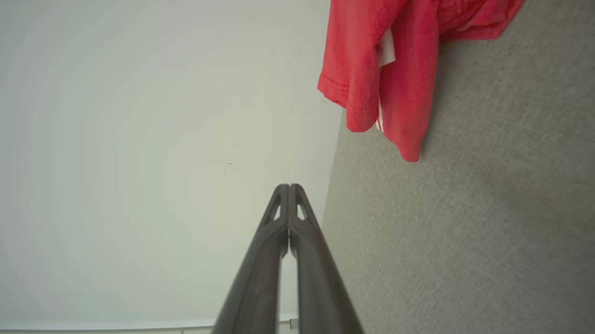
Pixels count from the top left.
Q1. Pixel (205, 80) is how far from the camera?
1) 0.51 m
2) 0.31 m
3) 0.84 m
A1. 1

Q2. Not the pixel distance, the real one: how far is pixel (504, 238) from pixel (205, 279)?
1) 0.46 m
2) 3.38 m
3) 0.90 m
4) 1.74 m
A2. 3

Q3. Does pixel (403, 225) or pixel (504, 238) sit farther from the camera?
1) pixel (403, 225)
2) pixel (504, 238)
A3. 1

Q4. Is it more than 1.3 m from the camera to pixel (82, 292)?
1) Yes
2) No
A4. 2

Q5. Depth estimate for pixel (418, 285), please.
1) 0.27 m
2) 0.18 m
A5. 2

